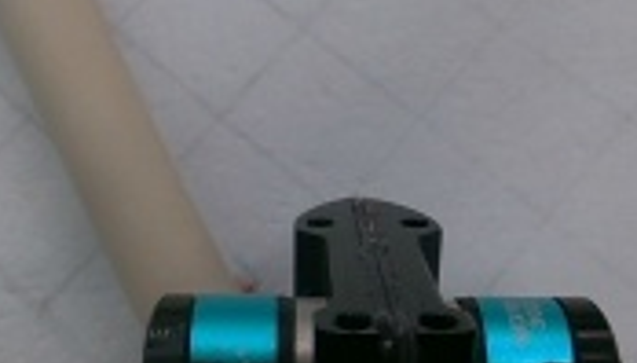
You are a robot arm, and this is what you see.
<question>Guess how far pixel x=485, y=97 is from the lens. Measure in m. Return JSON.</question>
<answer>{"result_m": 0.12}</answer>
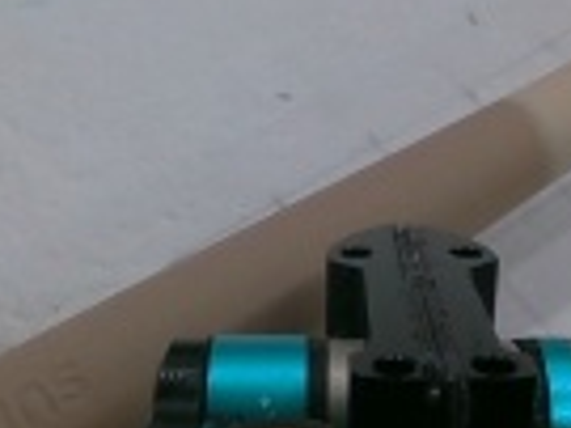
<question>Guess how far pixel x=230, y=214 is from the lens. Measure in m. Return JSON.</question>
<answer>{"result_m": 0.14}</answer>
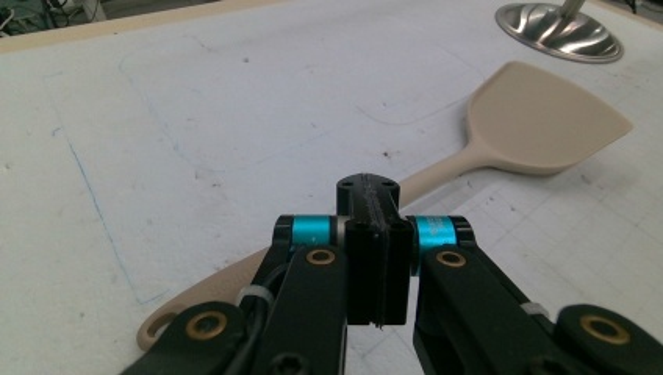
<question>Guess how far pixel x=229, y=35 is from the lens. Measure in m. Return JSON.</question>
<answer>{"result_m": 0.32}</answer>
